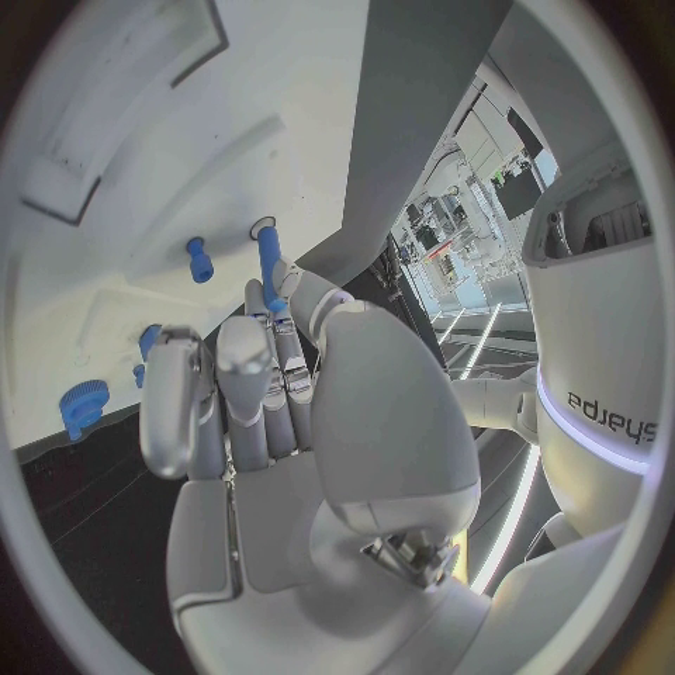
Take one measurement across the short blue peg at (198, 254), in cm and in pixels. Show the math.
True size ≈ 2.3 cm
Edge pixels: (194, 238), (205, 282)
Size in the image = √((205 − 194)² + (282 − 238)²) = 45 px
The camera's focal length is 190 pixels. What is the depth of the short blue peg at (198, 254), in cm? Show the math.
Depth = focal length × true size / size in the image = 190 × 2.3 / 45 = 9.7 cm
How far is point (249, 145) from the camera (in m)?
0.070
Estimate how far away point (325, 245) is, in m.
0.252
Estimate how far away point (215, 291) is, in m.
0.156
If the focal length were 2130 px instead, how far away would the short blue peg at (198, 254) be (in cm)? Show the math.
Depth = focal length × true size / size in the image = 2130 × 2.3 / 45 = 108.9 cm
